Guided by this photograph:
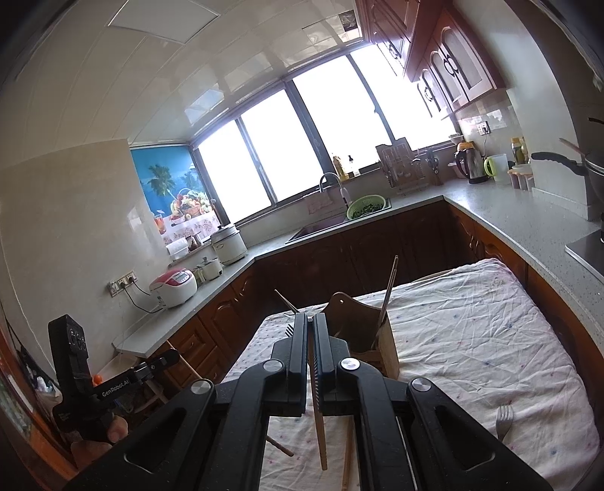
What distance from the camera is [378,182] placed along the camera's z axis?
1.757 metres

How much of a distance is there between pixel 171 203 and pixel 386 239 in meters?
1.924

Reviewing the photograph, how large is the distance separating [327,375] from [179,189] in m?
2.493

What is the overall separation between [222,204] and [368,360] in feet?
8.497

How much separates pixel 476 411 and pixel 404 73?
1.913 m

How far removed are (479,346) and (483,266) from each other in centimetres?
28.8

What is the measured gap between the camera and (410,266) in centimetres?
142.1

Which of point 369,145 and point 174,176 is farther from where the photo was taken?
point 174,176

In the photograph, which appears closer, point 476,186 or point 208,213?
point 476,186

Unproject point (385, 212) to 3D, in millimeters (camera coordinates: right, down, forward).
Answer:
(483, -292, 1360)

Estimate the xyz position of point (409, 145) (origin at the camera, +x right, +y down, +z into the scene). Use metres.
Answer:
(0.805, -0.897, 1.544)

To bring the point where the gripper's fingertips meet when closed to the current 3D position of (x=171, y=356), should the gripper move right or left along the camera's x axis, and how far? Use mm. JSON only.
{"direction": "left", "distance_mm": 154}

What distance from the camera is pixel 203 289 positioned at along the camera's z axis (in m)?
1.460

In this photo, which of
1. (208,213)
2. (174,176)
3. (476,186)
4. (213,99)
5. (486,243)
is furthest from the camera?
(208,213)

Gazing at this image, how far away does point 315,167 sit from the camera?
2.102 meters

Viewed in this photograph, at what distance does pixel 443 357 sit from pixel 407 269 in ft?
3.846

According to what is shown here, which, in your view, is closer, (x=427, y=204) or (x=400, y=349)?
(x=400, y=349)

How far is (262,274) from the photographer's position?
1.796 m

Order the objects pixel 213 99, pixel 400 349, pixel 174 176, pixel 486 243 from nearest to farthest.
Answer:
1. pixel 400 349
2. pixel 486 243
3. pixel 213 99
4. pixel 174 176

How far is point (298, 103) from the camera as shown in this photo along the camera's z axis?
1871 millimetres

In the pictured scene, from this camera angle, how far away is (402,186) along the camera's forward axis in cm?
158.1

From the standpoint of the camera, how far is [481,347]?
0.313 metres

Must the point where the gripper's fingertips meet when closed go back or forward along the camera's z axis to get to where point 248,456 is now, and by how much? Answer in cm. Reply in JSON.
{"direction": "back", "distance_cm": 9.1}

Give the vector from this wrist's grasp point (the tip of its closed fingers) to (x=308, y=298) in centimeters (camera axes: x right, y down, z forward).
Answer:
(1.2, 26.3, 163.9)

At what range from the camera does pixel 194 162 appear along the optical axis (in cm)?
231.0

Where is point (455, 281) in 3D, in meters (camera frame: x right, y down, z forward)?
(0.390, 0.058, 0.519)

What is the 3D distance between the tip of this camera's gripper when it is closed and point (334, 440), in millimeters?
303
